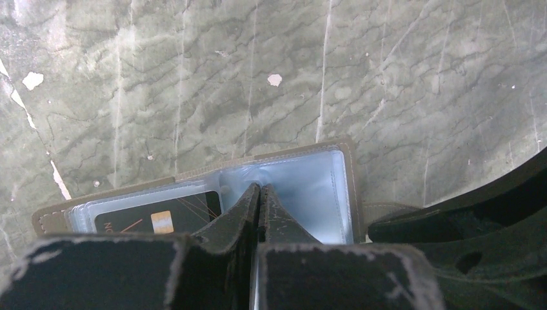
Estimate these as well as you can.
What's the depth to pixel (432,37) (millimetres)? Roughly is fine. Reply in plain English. Estimated at 163 millimetres.
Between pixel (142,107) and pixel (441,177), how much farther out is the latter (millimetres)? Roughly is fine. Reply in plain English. About 44 millimetres further away.
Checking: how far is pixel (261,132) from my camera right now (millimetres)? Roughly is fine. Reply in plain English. 151 millimetres, roughly.
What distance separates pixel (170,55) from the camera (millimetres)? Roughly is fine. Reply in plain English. Maybe 136 millimetres.
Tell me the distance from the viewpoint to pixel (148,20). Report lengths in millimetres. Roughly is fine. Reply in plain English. Pixel (148,20) sits about 131 millimetres away.
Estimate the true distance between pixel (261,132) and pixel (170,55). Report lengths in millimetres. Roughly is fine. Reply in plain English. Best guess: 59 millimetres.
